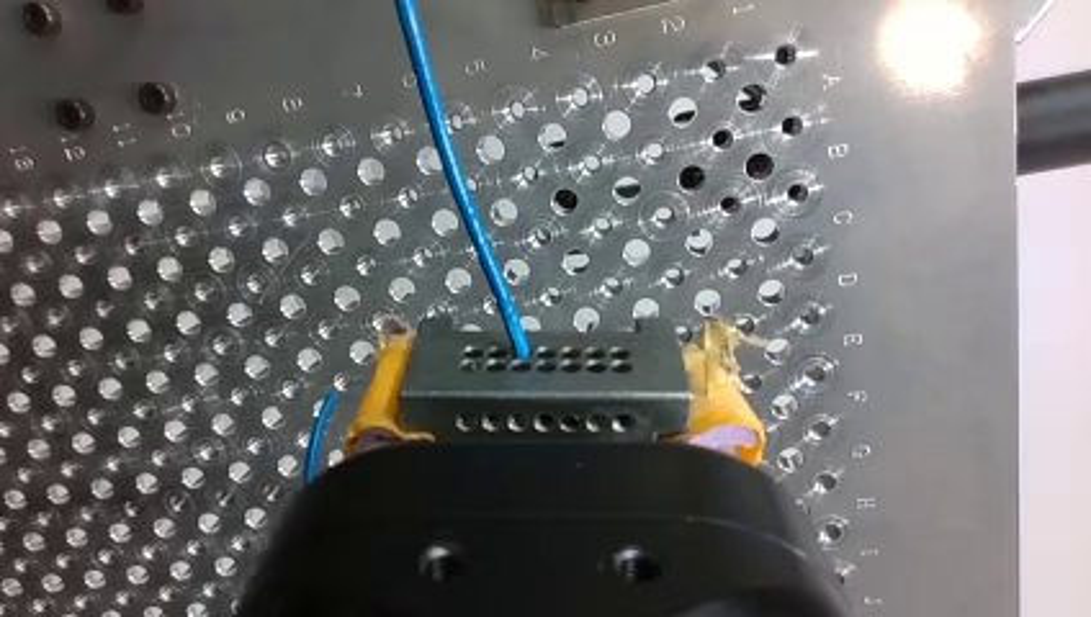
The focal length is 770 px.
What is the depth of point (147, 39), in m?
0.25
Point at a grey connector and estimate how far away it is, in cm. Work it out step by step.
Pixel: (539, 402)
Edge pixels: (402, 387), (687, 380)
Apparent span = √((687 - 402)² + (387 - 380)²) = 285 px
True span ≈ 4.3 cm
Depth = focal length × true span / apparent span = 770 × 4.3 / 285 = 11.6 cm
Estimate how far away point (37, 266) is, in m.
0.28
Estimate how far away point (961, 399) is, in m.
0.25
